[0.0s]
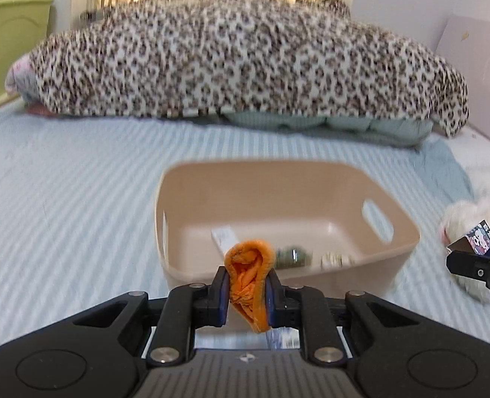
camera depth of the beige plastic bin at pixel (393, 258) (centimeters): 25.8
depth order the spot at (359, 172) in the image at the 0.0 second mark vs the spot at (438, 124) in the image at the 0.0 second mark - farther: spot at (438, 124) in the image at the 0.0 second mark
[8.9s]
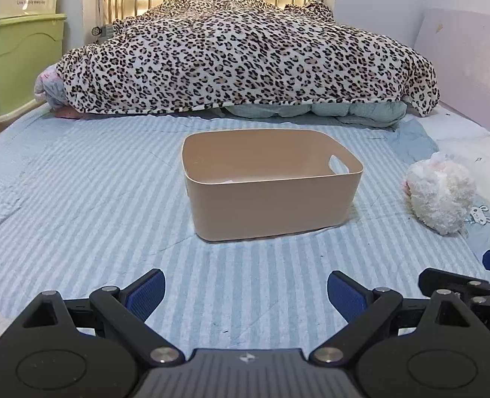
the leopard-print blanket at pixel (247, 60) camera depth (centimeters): 81.0
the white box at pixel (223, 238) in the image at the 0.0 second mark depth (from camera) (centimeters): 40.0
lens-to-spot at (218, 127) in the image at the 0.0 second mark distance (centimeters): 72.8
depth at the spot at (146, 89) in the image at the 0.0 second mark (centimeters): 68.5
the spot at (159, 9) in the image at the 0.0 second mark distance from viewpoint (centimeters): 69.4
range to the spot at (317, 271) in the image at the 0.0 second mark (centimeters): 22.6
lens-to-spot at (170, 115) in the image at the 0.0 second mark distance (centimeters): 72.2
